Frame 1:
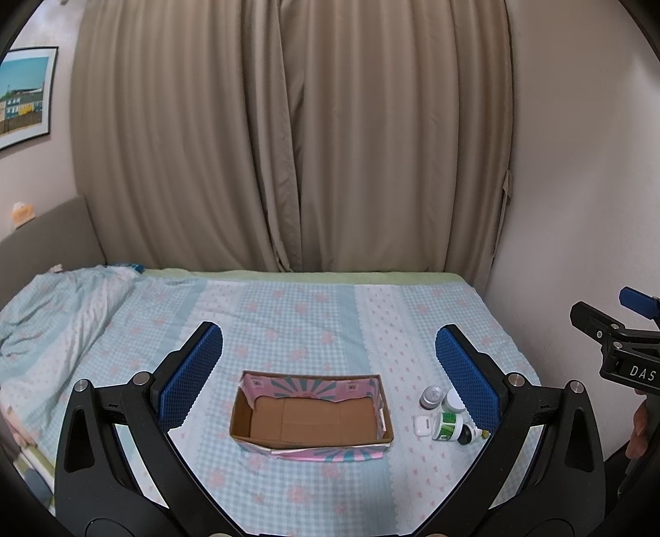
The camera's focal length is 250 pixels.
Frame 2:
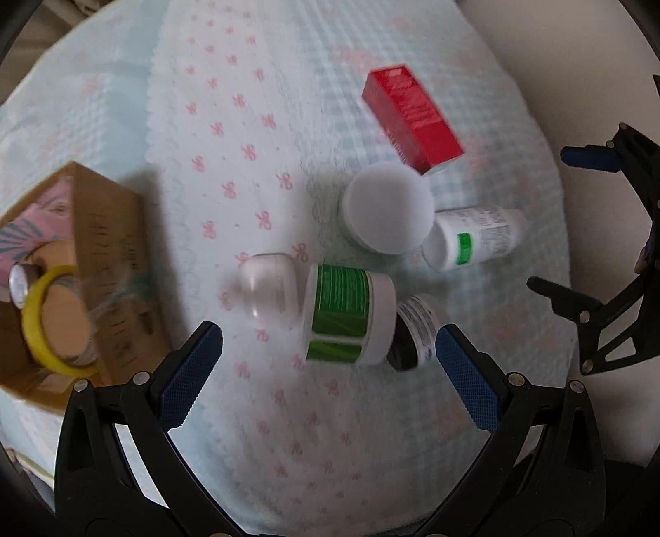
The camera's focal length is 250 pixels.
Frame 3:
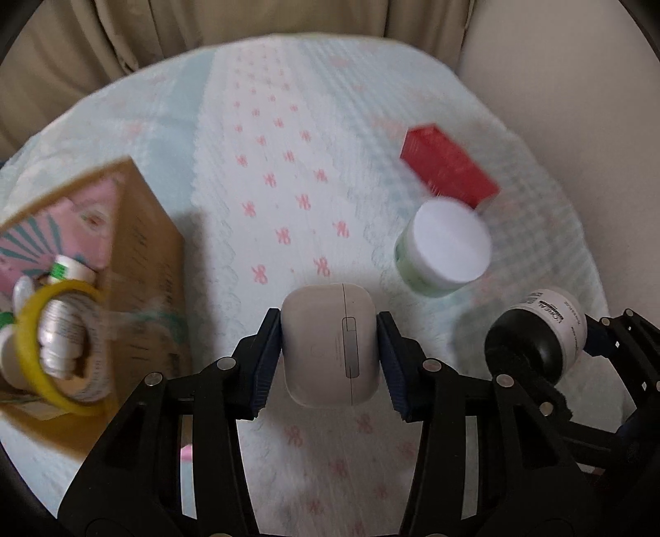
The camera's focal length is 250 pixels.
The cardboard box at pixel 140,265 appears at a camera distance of 12 centimetres.
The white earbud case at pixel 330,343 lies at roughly 11 centimetres from the camera.
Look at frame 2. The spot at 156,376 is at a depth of 7 centimetres.
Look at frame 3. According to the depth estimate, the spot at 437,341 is 17 centimetres from the camera.
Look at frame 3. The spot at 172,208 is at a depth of 20 centimetres.
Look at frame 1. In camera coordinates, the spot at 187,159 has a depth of 86 centimetres.
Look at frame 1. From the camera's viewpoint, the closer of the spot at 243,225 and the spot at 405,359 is the spot at 405,359.
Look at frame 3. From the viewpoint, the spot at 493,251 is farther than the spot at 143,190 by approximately 8 centimetres.
